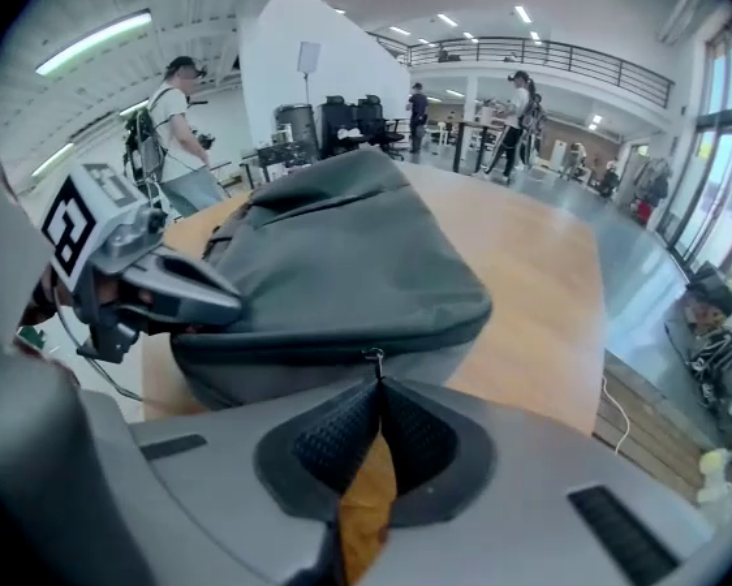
measured depth of point (300, 156): 58 inches
point (367, 133) depth: 107 inches
distance between point (457, 242) and point (468, 259): 2 inches
point (457, 242) observed depth: 13 inches
additional distance point (324, 110) beyond point (468, 259): 82 inches
